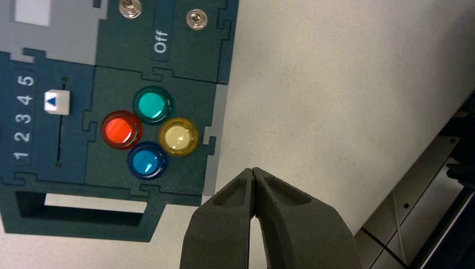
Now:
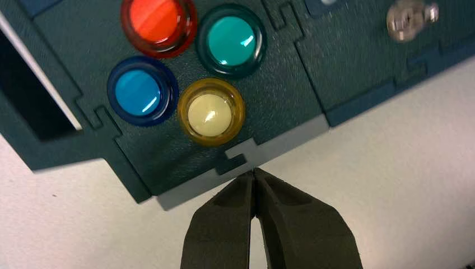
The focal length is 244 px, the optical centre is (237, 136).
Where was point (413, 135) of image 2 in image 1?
[281, 138]
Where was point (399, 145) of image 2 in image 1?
[273, 147]
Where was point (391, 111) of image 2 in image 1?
[260, 124]
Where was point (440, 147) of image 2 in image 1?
[303, 144]
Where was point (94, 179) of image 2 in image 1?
hidden
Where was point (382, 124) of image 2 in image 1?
[256, 133]
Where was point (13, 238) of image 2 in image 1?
out of view
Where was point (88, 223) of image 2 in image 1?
[40, 248]
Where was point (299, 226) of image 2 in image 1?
on the gripper
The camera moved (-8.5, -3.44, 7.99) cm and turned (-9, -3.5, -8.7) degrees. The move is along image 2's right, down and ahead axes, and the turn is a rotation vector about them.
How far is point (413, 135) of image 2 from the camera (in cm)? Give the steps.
In image 1: (281, 138)
Lens distortion: small
With the camera's turn undone = (281, 138) rotated by (9, 3.5, 8.7) degrees = (299, 107)
Disparity in x = 299 - 413 = -114 px
Pixels from centre = 299 - 237 = 62 px
Depth = (focal length × move right - pixels from centre × move ahead) / disparity = (244 × (-8.5) - 62 × 7.99) / (-114) = (-2074 - 495.38) / (-114) = -2569.38 / (-114) = 22.5 cm
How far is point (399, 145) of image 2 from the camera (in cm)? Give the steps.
In image 1: (273, 147)
Lens distortion: small
With the camera's turn undone = (273, 147) rotated by (9, 3.5, 8.7) degrees = (289, 115)
Disparity in x = 289 - 399 = -110 px
Pixels from centre = 289 - 237 = 52 px
Depth = (focal length × move right - pixels from centre × move ahead) / disparity = (244 × (-8.5) - 52 × 7.99) / (-110) = (-2074 - 415.48) / (-110) = -2489.48 / (-110) = 22.6 cm
